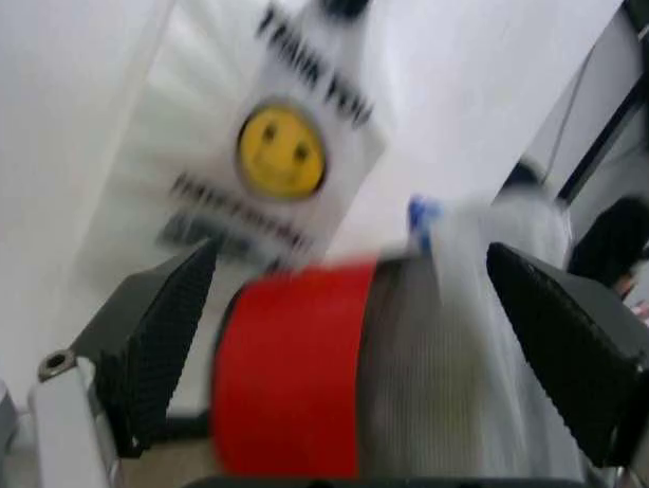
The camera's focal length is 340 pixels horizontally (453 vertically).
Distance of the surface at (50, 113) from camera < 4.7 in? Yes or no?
no
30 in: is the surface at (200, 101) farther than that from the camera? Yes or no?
no
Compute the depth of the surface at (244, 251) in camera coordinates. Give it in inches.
roughly 17.2 in
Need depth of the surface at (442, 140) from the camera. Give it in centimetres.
roughly 56.3 cm
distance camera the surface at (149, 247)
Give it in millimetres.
roughly 366 mm
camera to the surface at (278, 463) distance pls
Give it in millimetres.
roughly 272 mm
